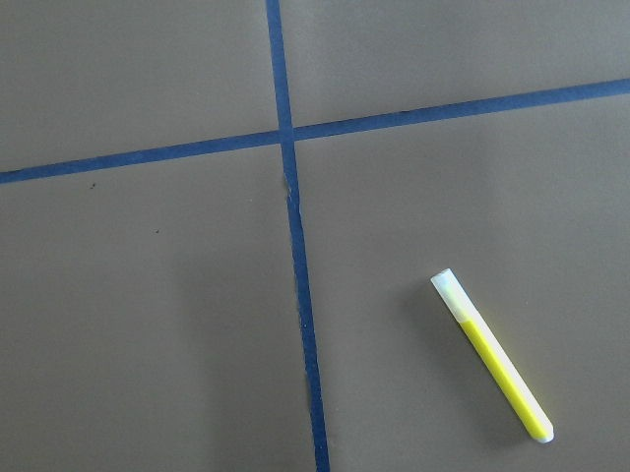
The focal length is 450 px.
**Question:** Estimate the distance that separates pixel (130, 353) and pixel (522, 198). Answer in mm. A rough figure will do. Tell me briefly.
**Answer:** Going straight from pixel (130, 353) to pixel (522, 198) covers 315mm.

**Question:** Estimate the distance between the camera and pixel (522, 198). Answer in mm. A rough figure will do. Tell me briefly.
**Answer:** The range from the camera to pixel (522, 198) is 319mm.

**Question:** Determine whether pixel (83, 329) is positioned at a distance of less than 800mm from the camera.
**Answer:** Yes

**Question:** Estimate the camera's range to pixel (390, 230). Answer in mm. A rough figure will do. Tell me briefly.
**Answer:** The estimated depth of pixel (390, 230) from the camera is 330mm.

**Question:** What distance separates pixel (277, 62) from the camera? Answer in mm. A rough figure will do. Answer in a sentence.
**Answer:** Seen from the camera, pixel (277, 62) lies at a depth of 342mm.

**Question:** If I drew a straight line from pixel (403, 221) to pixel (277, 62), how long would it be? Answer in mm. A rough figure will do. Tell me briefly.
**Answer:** As the crow flies, pixel (403, 221) to pixel (277, 62) is 152mm.

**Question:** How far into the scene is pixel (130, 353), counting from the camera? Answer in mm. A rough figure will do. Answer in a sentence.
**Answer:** From where the picture was taken, pixel (130, 353) is about 356mm away.

